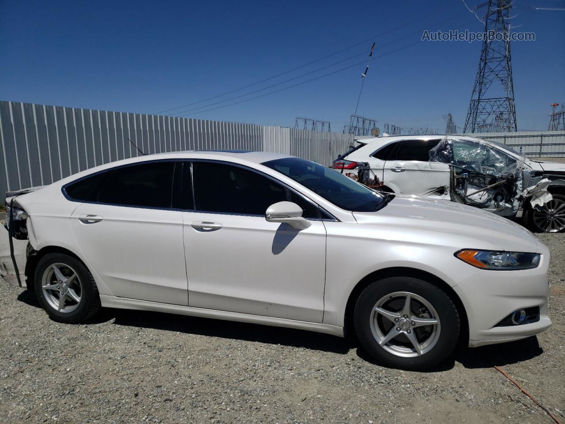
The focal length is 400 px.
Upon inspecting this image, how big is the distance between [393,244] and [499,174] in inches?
205

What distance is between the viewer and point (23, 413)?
8.63ft

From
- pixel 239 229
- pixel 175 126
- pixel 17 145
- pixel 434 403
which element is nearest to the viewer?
pixel 434 403

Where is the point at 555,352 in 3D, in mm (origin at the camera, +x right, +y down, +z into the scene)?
(2186, 1124, 3229)

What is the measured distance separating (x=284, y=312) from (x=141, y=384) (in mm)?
1162

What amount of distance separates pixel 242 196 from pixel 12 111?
858 cm

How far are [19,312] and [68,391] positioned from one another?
1.92 meters

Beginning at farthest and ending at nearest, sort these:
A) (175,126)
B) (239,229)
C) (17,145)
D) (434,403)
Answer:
(175,126)
(17,145)
(239,229)
(434,403)

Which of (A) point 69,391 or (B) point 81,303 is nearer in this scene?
(A) point 69,391

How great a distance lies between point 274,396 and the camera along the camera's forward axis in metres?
2.74

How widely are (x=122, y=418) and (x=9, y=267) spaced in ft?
7.84

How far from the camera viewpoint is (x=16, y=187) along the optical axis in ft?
30.8

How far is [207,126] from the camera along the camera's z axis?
14648 mm

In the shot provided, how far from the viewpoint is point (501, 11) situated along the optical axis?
93.3 feet

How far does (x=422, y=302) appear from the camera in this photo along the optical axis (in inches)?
111

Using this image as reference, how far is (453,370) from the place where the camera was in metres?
3.00

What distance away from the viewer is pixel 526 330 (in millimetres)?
2830

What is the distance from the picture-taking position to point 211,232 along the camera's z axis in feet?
10.8

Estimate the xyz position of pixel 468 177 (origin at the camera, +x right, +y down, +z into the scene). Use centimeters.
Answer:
(335, -62, 724)

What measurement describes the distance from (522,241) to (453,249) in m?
0.61

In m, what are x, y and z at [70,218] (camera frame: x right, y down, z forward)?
(-1.96, 0.06, 3.73)

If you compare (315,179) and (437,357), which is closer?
(437,357)

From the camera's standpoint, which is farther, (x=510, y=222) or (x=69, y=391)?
(x=510, y=222)
